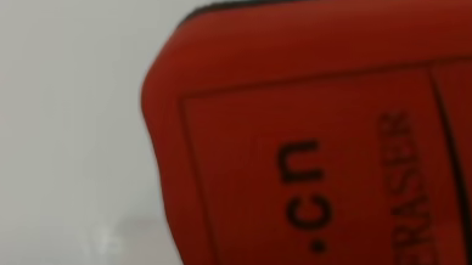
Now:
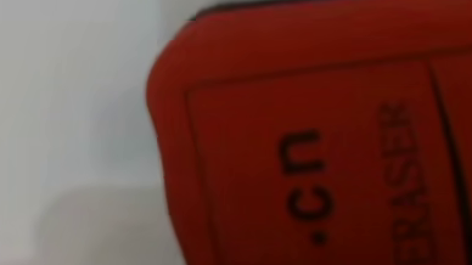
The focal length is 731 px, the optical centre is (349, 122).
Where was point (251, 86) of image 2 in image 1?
moved
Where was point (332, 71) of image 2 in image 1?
moved
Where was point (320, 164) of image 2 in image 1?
moved
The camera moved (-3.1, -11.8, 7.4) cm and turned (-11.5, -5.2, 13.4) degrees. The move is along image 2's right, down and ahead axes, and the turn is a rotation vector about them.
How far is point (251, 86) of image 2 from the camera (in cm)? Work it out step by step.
Match in image 1: it moved, so can't triangulate
Depth ≈ 10.2 cm
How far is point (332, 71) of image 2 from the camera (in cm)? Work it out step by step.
Match in image 1: it moved, so can't triangulate
Depth ≈ 10.2 cm
